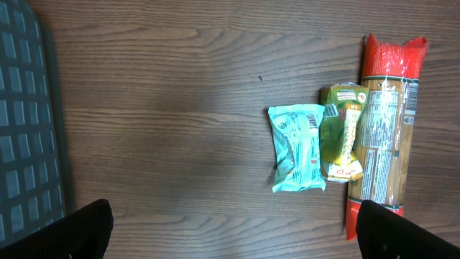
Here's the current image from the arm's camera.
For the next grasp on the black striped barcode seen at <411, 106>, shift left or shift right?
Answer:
right
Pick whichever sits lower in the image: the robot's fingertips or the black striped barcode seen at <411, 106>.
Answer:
the robot's fingertips
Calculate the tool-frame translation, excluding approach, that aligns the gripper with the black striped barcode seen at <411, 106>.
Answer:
255 mm to the right, 42 mm down
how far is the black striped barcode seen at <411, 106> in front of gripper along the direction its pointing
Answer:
~238 mm
